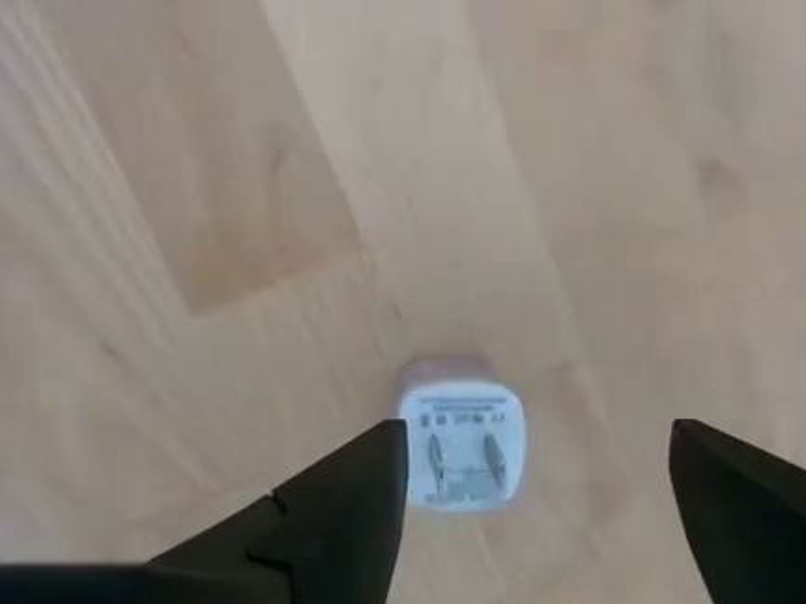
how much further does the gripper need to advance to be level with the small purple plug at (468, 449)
Estimated 20 mm.
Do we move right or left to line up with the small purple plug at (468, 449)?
Confirmed: left.
